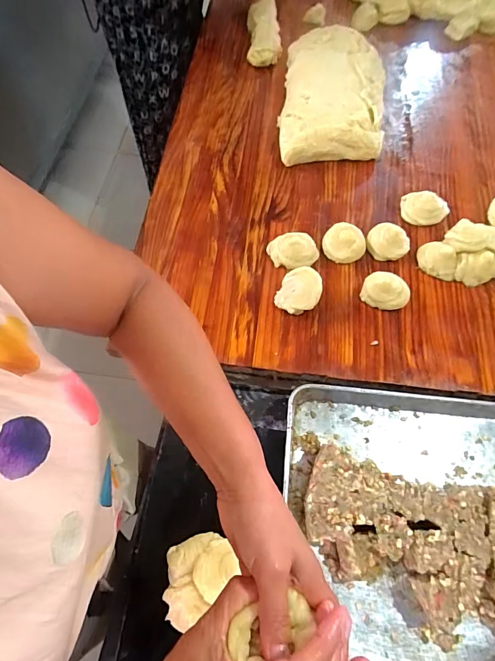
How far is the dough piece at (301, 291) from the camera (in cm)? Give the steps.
Opposite edges: (275, 293), (322, 293)
Physical size: about 8.2 cm
Size in the image = 322 - 275 = 47 px
Focal length: about 370 px
Depth = focal length * physical size / size in the image = 370 * 8.2 / 47 = 64.6 cm
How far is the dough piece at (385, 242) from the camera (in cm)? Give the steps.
Opposite edges: (366, 242), (410, 242)
Physical size: about 8.4 cm
Size in the image = 410 - 366 = 44 px
Depth = focal length * physical size / size in the image = 370 * 8.4 / 44 = 70.6 cm
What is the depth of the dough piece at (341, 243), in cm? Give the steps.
Opposite edges: (321, 243), (365, 243)
Physical size: about 8.6 cm
Size in the image = 365 - 321 = 44 px
Depth = focal length * physical size / size in the image = 370 * 8.6 / 44 = 72.3 cm
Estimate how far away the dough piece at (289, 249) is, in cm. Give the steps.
Opposite edges: (265, 251), (319, 251)
Physical size: about 10.2 cm
Size in the image = 319 - 265 = 54 px
Depth = focal length * physical size / size in the image = 370 * 10.2 / 54 = 69.9 cm
